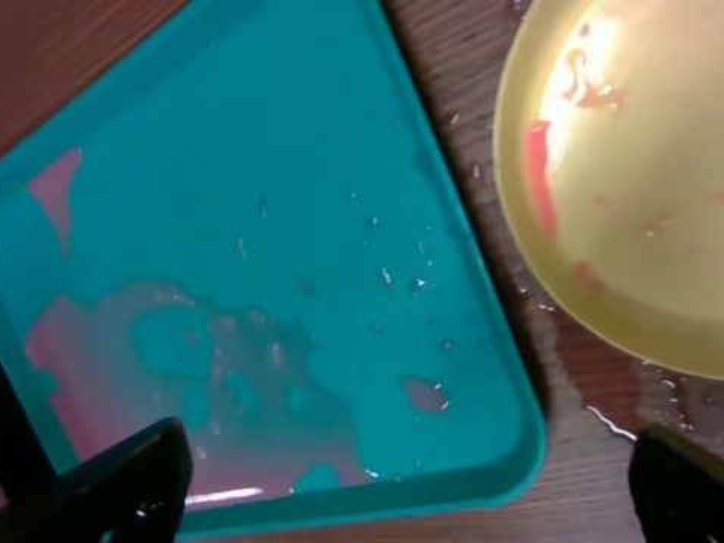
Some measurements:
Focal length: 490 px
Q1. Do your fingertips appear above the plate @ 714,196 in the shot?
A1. No

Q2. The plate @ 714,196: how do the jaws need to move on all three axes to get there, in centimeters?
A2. Right: 12.2 centimetres; up: 1.7 centimetres; forward: 11.9 centimetres

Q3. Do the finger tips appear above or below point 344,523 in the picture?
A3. Above

